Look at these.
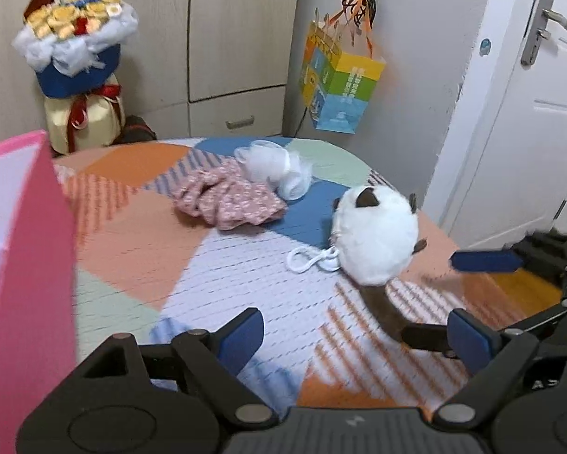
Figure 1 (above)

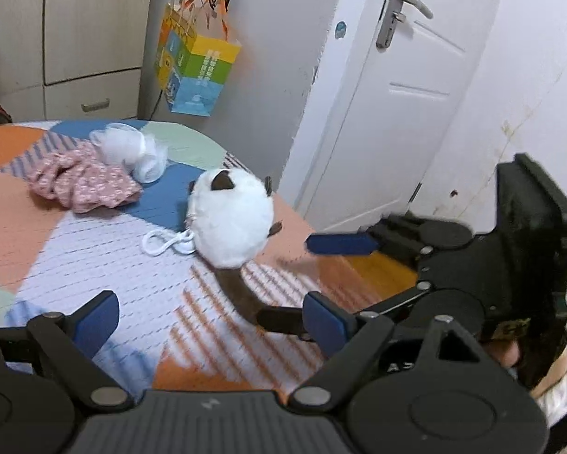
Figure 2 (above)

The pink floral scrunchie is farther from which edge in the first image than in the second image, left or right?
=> Left
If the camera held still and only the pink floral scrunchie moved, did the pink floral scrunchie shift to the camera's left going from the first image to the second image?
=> Yes
